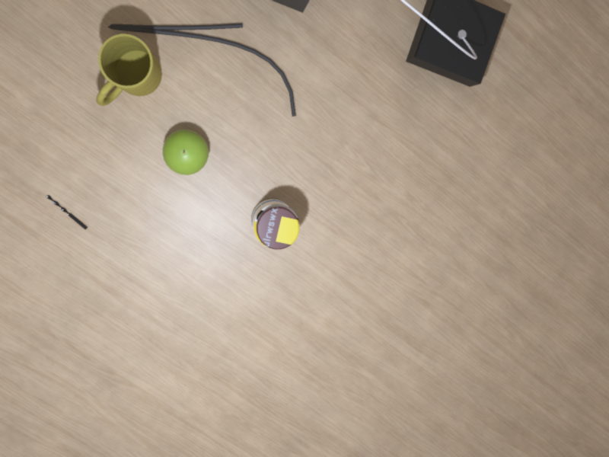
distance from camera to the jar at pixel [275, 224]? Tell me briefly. Depth: 74.5 cm.
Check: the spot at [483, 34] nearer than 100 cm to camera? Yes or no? yes
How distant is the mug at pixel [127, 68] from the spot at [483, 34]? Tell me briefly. Approximately 55.8 cm.
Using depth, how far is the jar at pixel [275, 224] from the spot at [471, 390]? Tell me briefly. Best guess: 51.4 cm.
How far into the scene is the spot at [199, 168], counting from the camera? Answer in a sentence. Its depth is about 78.7 cm.
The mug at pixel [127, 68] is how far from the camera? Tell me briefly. Roughly 78.8 cm.
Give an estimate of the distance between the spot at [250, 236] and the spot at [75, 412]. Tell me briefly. Somewhere around 41.0 cm.
